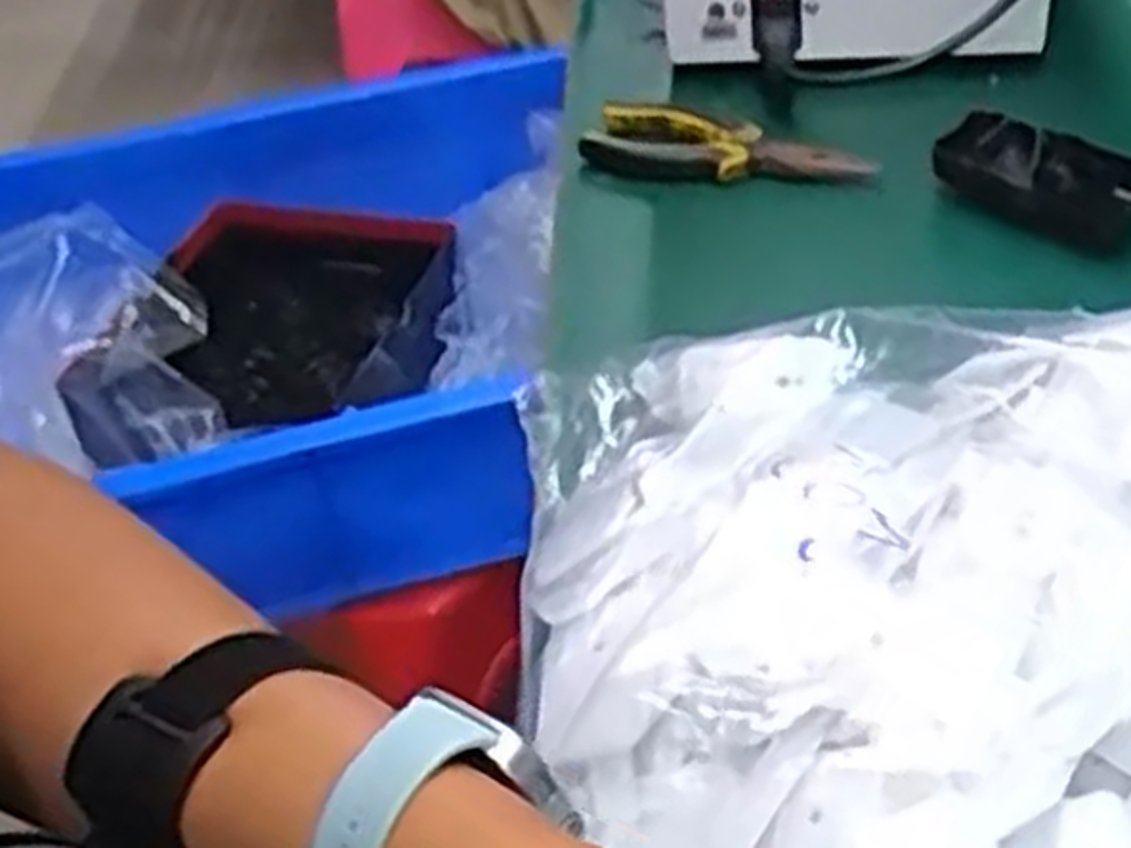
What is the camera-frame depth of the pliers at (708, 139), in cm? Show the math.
Edge pixels: (578, 153), (875, 164)
Actual size parallel to the image plane ≈ 15.6 cm
Apparent size = √((875 − 578)² + (164 − 153)²) = 297 px
Focal length ≈ 1430 px
Distance = focal length × actual size ÷ apparent size = 1430 × 15.6 ÷ 297 = 75.1 cm
